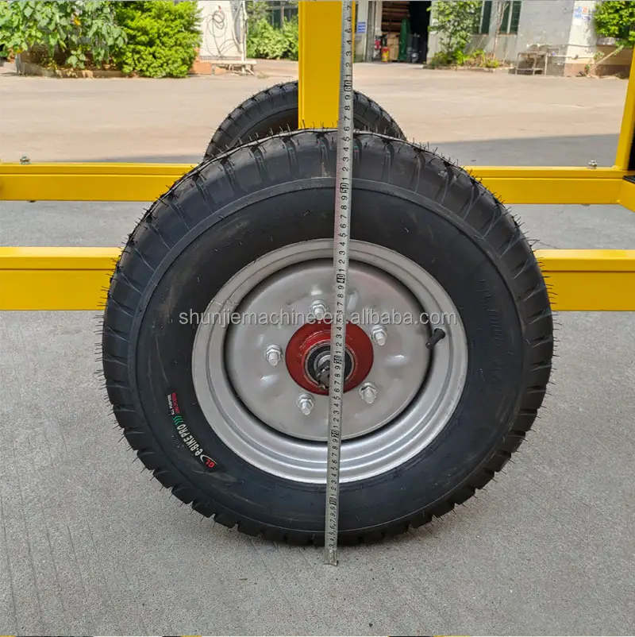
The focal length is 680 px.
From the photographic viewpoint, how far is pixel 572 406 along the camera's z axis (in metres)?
2.54

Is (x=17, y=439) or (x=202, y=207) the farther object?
(x=17, y=439)

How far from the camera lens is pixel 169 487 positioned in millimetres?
1690

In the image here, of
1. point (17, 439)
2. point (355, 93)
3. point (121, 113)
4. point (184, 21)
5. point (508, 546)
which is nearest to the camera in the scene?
point (508, 546)

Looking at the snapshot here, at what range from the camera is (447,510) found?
5.66 ft

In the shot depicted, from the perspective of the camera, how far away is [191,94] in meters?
13.0

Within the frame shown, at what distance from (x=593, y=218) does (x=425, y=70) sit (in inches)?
726

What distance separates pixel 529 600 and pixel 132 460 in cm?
125

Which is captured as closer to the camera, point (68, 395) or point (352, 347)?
point (352, 347)

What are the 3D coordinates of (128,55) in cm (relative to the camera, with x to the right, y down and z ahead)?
(-437, -605, 1560)

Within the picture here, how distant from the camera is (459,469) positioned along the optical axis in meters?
1.66

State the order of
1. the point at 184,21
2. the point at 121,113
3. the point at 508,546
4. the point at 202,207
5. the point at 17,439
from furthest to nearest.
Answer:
the point at 184,21
the point at 121,113
the point at 17,439
the point at 508,546
the point at 202,207

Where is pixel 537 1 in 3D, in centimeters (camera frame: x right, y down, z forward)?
(608, -874, 1869)

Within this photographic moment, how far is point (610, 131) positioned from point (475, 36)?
13.9 m

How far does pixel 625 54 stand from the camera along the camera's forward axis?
18703 millimetres

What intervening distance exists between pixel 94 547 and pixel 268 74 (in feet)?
59.9

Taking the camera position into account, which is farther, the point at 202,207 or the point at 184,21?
the point at 184,21

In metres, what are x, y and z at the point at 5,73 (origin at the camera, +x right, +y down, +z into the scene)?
(-7.41, -5.83, 16.09)

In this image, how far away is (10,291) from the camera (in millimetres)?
1866

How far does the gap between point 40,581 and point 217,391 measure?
0.63 meters

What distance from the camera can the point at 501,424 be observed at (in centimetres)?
162

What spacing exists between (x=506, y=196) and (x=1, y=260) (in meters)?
2.28

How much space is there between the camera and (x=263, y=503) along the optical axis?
1.66 m
